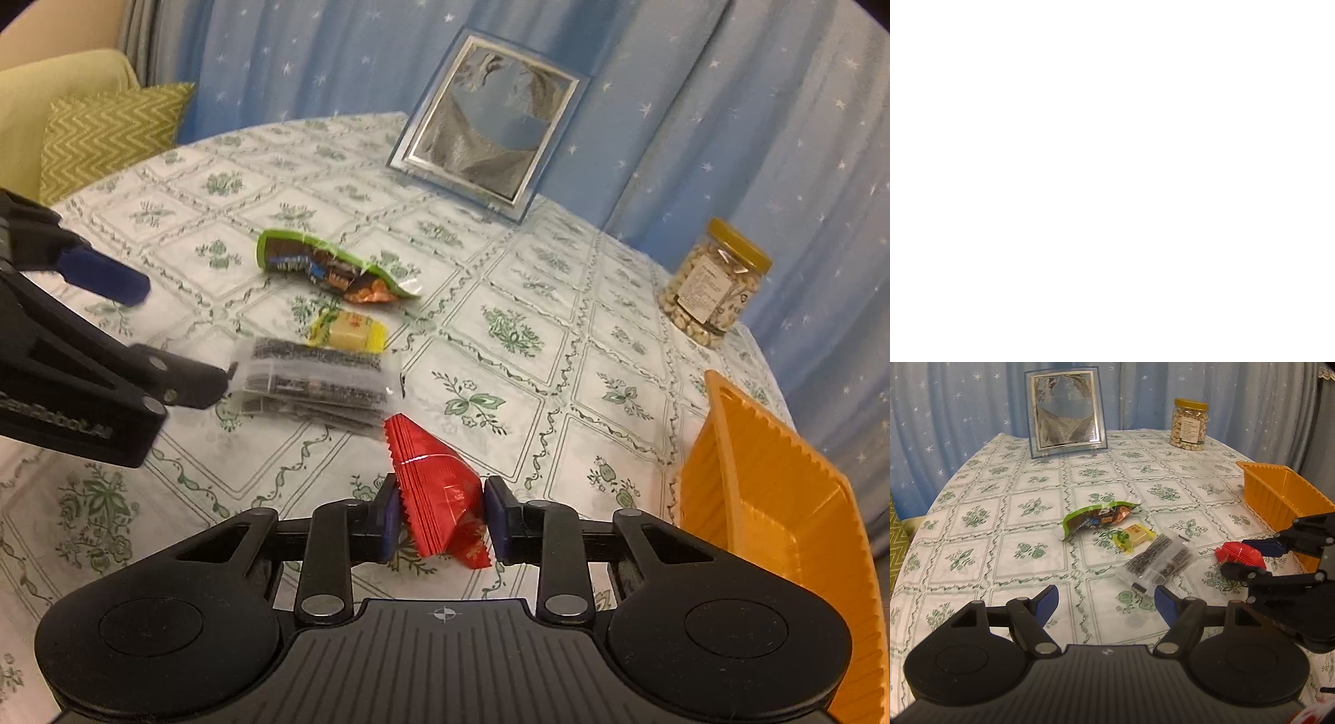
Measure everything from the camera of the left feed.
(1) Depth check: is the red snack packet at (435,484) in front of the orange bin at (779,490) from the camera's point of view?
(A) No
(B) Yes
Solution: B
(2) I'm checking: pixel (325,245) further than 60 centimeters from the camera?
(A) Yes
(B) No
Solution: B
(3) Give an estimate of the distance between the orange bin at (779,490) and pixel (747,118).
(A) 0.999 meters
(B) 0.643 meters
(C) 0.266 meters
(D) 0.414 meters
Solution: B
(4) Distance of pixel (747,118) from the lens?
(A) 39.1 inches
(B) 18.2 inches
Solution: B
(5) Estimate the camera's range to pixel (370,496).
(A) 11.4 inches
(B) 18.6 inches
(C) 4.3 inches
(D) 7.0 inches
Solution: D
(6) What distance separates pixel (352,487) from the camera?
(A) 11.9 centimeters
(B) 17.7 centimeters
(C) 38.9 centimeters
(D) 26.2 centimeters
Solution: B
